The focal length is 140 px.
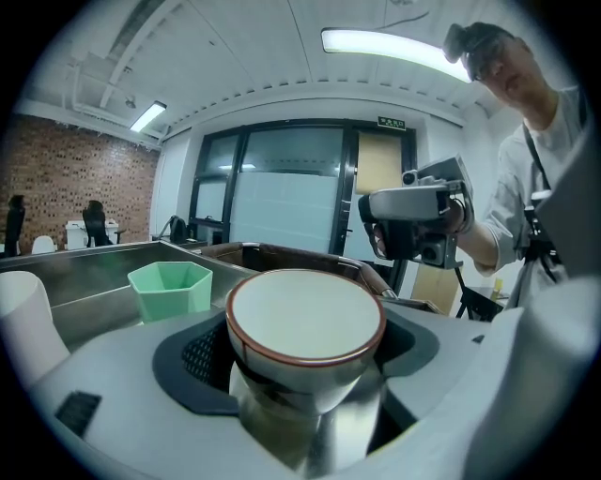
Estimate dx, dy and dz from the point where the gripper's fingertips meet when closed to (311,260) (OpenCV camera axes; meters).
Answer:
(0.020, 0.017, 0.356)

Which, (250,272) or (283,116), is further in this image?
(283,116)

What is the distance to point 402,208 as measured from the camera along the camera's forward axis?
0.350 ft

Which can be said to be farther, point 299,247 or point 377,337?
point 299,247

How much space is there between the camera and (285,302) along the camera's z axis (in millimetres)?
75

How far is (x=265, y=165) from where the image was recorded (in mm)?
1951

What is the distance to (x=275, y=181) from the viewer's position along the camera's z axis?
1919 millimetres

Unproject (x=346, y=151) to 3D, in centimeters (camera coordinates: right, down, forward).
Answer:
(57.1, -114.5, 162.6)

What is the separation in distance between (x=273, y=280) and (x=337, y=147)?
82.10 inches

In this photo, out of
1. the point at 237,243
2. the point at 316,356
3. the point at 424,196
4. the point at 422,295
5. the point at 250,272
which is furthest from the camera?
the point at 422,295

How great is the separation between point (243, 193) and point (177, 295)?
7.460 ft

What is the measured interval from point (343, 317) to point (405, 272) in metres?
1.89

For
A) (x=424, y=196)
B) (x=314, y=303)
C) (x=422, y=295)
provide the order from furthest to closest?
(x=422, y=295)
(x=424, y=196)
(x=314, y=303)

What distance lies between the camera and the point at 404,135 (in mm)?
1423

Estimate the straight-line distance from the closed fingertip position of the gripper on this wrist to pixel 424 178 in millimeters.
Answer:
204

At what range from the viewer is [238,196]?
6.810 ft

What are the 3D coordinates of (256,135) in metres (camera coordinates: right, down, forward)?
(-0.759, -1.712, 1.964)

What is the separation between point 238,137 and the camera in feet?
6.58

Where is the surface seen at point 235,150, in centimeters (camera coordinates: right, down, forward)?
(-113.3, -149.0, 201.1)

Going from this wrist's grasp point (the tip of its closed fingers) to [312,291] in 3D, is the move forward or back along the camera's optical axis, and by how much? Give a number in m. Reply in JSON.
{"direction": "back", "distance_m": 0.022}

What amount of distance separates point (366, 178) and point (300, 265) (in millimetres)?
1615

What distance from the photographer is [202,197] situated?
7.224ft

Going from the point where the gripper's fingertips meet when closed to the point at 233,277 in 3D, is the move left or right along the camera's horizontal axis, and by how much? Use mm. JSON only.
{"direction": "left", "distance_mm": 101}

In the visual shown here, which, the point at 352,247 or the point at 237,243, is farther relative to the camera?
the point at 352,247

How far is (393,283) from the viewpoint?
1566 millimetres

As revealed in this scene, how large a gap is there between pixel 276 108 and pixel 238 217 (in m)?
1.72

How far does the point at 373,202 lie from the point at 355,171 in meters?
1.82
